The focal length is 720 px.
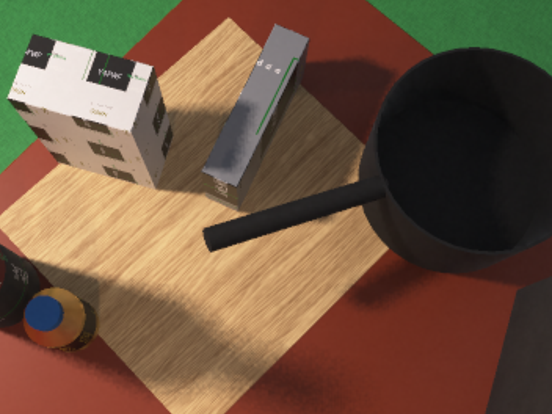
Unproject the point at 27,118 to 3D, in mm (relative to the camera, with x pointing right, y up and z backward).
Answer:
(-221, 79, -637)

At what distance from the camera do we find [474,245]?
0.752m

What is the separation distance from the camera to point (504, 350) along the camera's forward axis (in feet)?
1.981

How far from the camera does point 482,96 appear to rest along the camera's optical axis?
2.526 ft

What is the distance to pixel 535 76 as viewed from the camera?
2.278 feet

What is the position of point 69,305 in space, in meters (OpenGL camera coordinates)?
(-0.184, -0.087, -0.636)

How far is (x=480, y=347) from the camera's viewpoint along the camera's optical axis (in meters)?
0.730

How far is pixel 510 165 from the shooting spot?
30.58 inches

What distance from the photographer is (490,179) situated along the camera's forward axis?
772 mm

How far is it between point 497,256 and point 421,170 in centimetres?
15.5

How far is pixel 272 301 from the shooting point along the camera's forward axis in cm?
73.2

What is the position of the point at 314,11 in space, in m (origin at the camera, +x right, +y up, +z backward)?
(0.043, 0.220, -0.820)

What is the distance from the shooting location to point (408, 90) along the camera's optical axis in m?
0.731

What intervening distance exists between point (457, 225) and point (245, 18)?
327 millimetres

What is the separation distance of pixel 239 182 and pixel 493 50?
270 mm
